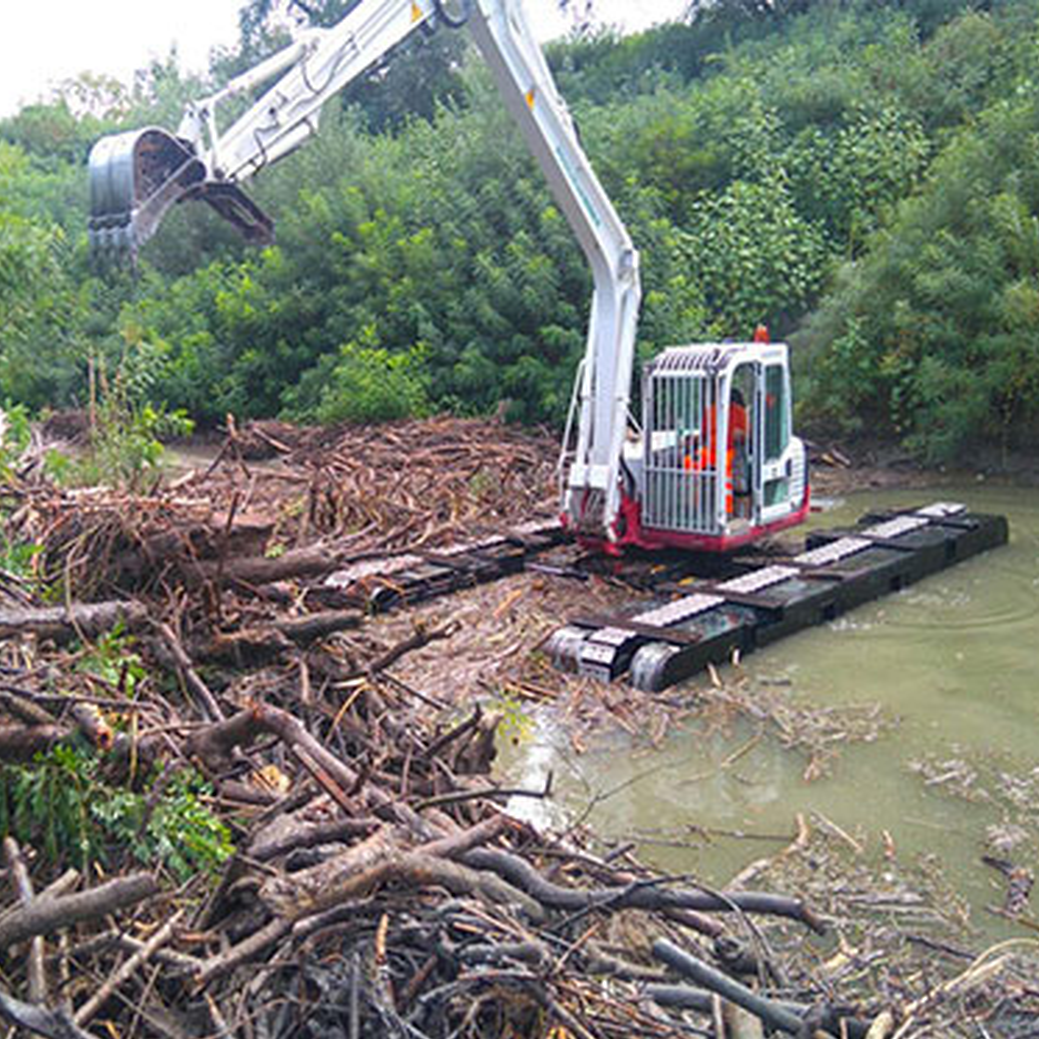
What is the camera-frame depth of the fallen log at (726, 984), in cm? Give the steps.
Opposite edges: (652, 946), (802, 1030)
Real size across the view ≈ 43.8 cm
Apparent size = √((802 − 652)² + (1030 − 946)²) = 172 px
Focal length ≈ 1150 px
Distance from the camera = focal length × real size / apparent size = 1150 × 43.8 / 172 = 292.8 cm
